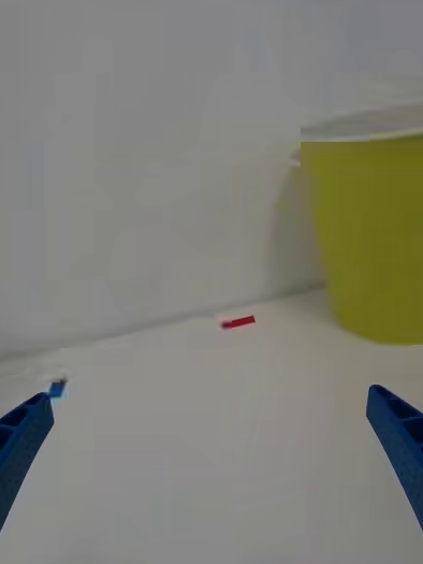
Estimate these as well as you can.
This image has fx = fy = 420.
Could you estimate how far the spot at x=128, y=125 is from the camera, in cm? Approx. 49 centimeters.
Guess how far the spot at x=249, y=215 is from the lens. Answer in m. Approx. 0.55 meters.
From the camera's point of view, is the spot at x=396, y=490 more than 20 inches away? No.
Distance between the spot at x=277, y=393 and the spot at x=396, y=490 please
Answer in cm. Approx. 15 centimeters.
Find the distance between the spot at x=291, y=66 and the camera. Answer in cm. Approx. 48 centimeters.
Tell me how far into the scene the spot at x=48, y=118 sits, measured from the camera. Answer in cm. Approx. 48 centimeters.
